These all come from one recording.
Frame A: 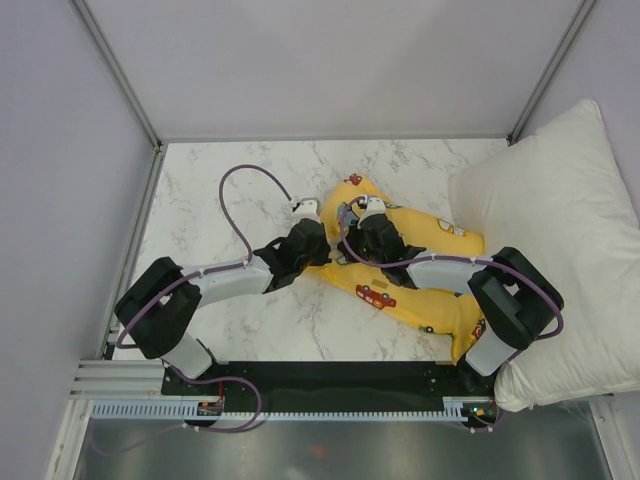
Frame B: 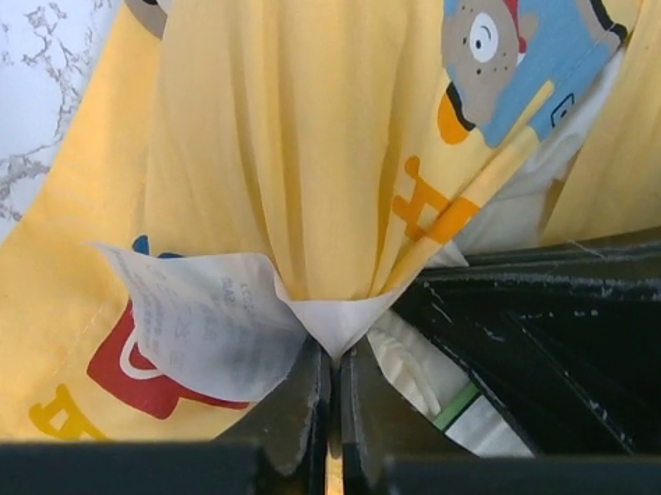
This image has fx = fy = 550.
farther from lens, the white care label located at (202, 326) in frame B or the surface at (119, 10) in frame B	The surface at (119, 10) in frame B.
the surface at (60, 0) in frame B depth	19.7 cm.
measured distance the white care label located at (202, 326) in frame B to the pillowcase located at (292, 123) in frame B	5.2 cm.
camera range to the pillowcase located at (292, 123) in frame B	11.7 cm.
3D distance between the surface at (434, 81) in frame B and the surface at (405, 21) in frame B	1.4 cm.
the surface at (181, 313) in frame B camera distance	13.1 cm.
